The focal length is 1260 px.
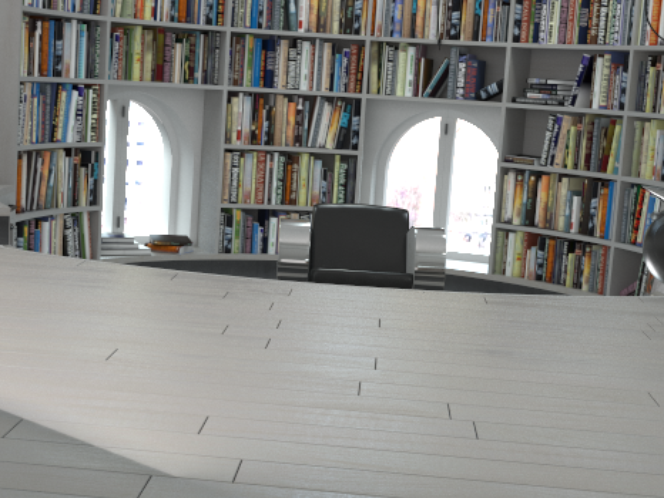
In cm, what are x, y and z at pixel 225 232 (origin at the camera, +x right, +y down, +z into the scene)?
(-71, -11, 837)

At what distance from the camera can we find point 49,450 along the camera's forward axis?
2.18 m

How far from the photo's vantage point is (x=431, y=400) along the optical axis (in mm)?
2725

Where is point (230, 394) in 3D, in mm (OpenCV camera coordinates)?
(-215, 307, 2646)

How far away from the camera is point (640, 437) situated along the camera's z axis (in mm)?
2553

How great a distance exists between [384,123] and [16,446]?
6736 mm

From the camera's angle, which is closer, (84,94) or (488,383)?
(488,383)

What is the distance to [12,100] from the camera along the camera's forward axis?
22.1ft

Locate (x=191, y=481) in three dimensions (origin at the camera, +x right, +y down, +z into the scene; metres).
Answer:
(-0.23, 0.38, 2.07)

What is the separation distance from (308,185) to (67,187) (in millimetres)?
1751

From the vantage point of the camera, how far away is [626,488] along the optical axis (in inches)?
87.1

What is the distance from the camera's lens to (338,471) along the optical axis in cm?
218

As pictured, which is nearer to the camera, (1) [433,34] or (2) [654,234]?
(2) [654,234]

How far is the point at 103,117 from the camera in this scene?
25.0ft

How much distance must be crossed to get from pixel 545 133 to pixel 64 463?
21.5 feet

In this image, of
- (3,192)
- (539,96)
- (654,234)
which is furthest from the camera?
(539,96)

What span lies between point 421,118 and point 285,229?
2.86 m

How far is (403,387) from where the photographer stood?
2.82 metres

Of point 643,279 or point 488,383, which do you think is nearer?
point 488,383

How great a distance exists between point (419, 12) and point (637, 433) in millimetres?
6020

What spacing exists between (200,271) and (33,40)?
2026mm

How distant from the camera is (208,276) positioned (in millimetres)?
4155

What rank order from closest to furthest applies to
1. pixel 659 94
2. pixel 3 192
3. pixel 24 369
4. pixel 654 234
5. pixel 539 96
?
1. pixel 24 369
2. pixel 654 234
3. pixel 3 192
4. pixel 659 94
5. pixel 539 96
